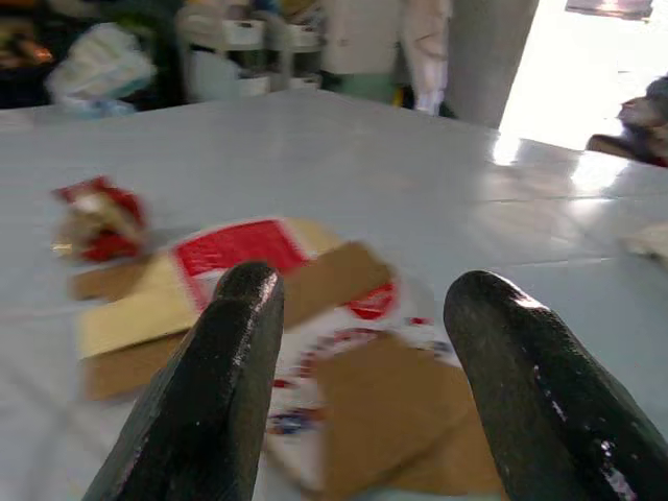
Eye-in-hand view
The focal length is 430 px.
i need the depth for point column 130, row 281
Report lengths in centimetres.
25.2 centimetres

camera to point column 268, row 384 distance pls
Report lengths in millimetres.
83 millimetres

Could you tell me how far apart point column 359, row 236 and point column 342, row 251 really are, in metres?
0.072 metres

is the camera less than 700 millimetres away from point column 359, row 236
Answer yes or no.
yes

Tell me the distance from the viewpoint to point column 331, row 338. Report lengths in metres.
0.221 metres

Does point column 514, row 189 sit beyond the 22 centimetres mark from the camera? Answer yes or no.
yes

